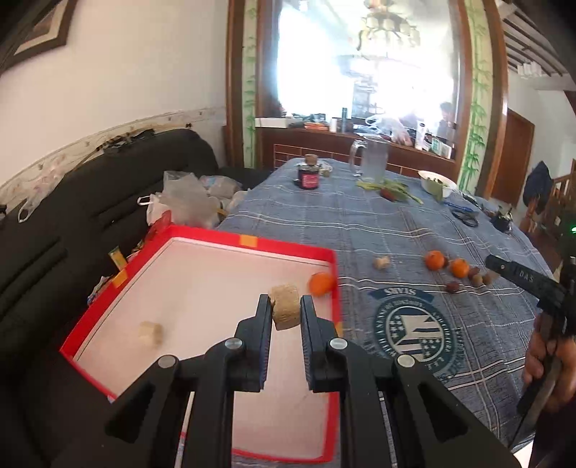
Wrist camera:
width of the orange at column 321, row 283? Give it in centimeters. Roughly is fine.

3 centimeters.

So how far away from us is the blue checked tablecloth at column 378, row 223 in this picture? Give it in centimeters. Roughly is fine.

43 centimeters.

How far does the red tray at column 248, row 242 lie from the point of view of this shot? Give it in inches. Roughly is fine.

13 inches.

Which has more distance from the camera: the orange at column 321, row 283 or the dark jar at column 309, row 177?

The dark jar.

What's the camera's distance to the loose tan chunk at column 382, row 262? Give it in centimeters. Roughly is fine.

31 centimeters.

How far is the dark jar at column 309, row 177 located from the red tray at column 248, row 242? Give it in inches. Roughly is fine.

12 inches.

